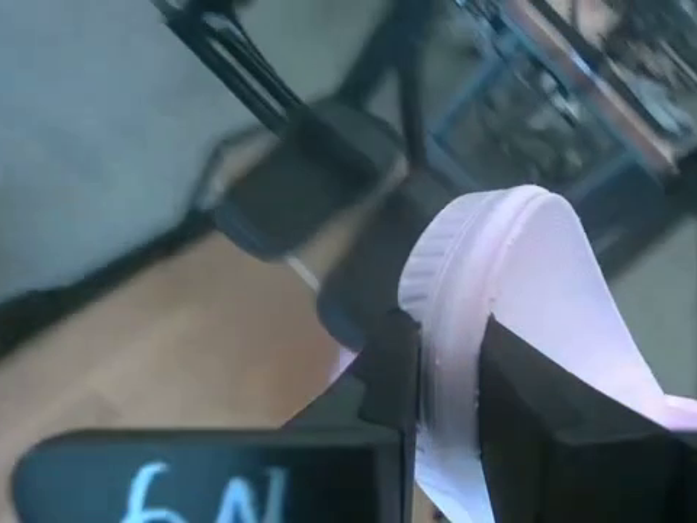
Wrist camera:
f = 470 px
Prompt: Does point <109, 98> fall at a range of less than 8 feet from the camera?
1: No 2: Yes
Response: 2

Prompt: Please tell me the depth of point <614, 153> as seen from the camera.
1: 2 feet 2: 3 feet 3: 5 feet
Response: 3

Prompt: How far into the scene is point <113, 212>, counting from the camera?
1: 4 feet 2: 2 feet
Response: 1

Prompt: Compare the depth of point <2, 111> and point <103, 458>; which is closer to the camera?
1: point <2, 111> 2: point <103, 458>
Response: 2

